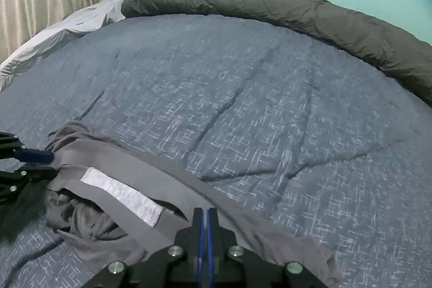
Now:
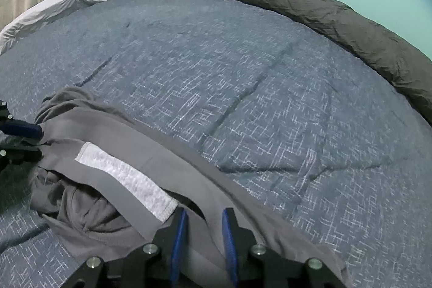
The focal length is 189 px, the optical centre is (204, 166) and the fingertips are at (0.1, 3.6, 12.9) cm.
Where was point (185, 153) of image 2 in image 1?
[170, 169]
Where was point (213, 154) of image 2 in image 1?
[196, 167]
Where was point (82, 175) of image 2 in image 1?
[86, 192]
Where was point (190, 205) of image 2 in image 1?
[176, 211]
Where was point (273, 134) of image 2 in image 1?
[249, 142]
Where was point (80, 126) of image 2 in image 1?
[82, 154]
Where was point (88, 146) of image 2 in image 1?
[91, 171]
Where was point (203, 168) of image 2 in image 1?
[186, 181]
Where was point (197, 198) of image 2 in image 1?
[180, 205]
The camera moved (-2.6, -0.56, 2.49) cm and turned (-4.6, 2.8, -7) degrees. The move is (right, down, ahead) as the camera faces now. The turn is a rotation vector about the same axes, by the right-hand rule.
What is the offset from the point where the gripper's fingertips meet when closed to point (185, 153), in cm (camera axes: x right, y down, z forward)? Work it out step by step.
In image 1: (170, 169)
Lens distortion: small
Corrected for the turn = (170, 169) rotated by (4.6, -2.8, 7) degrees = (161, 149)
Disparity in x = 161 - 185 = -24 px
Pixels from centre = 161 - 204 = -43 px
Depth = (focal length · move right - pixels from centre · move ahead) / disparity = (189 · (-2.6) - (-43) · 2.49) / (-24) = (-491.4 - (-107.07)) / (-24) = -384.33 / (-24) = 16.0 cm
Right of the camera = (x - centre x) · depth / focal length = (185 - 204) · 16.0 / 189 = -1.6 cm
Down from the camera = (y - centre y) · depth / focal length = (153 - 166) · 16.0 / 189 = -1.1 cm
Offset = (right, down, depth) - fingertips = (-1.6, -1.1, 16.0) - (0.1, 3.6, 12.9) = (-1.7, -4.7, 3.1) cm
If I closed now, would that point be between the fingertips? no
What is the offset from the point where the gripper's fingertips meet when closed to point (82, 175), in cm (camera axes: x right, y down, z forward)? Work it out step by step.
In image 1: (86, 192)
Lens distortion: too large to triangulate
Depth ≈ 12.5 cm
Right of the camera ≈ -9.5 cm
Down from the camera ≈ 0.7 cm
Offset = (right, down, depth) - fingertips = (-9.5, 0.7, 12.5) - (0.1, 3.6, 12.9) = (-9.6, -2.9, -0.4) cm
If I closed now, would that point be between the fingertips? no
